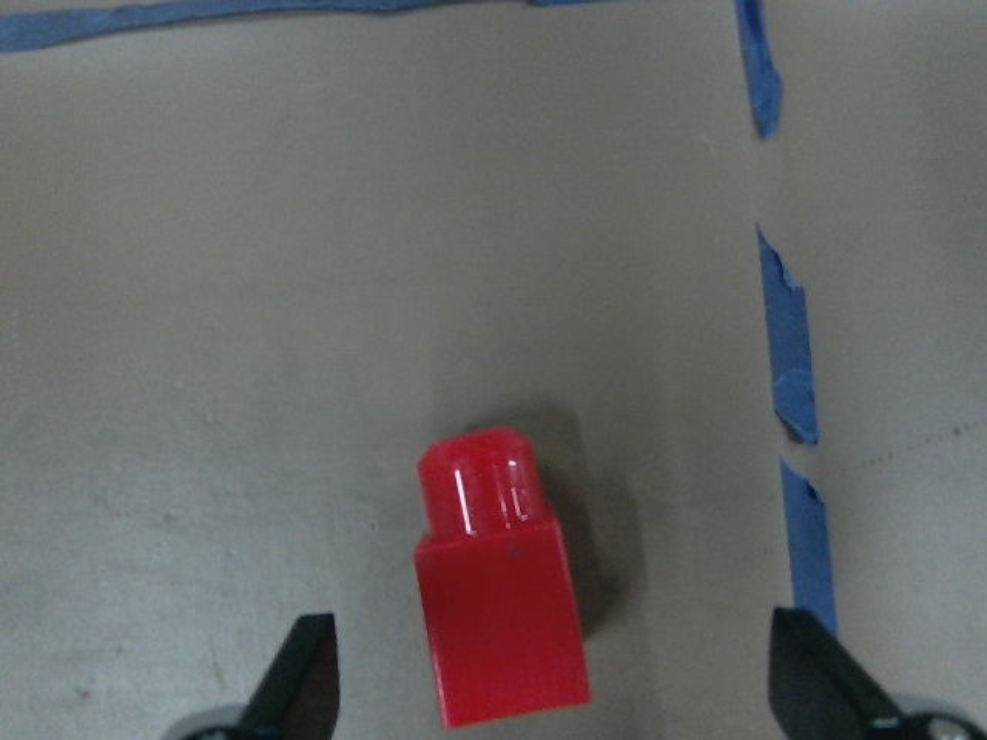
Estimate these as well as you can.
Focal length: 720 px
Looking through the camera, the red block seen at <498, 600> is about 6 inches away.
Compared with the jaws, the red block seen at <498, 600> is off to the left.
